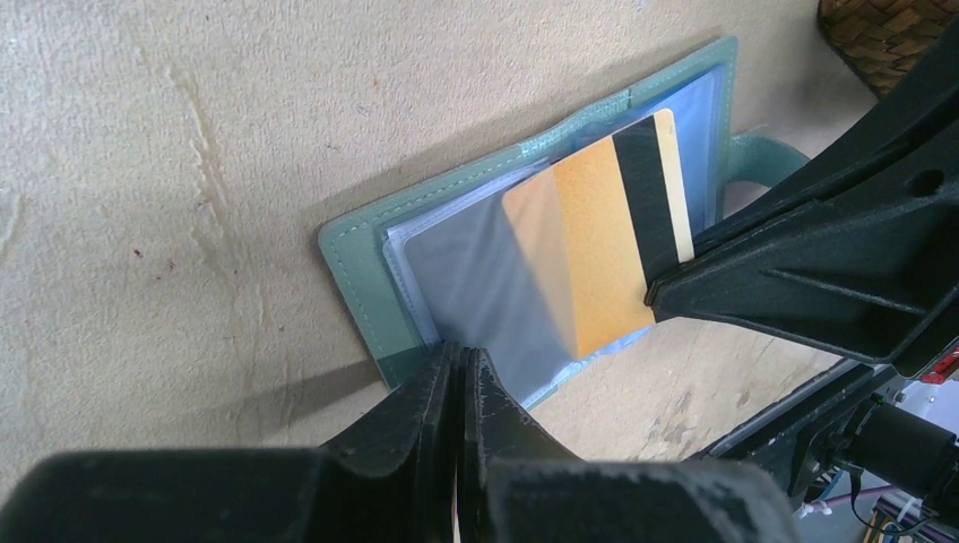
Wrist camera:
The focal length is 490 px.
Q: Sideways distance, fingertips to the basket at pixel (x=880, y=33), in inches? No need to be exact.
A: right: 7 inches
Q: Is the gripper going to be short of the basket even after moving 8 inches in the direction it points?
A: no
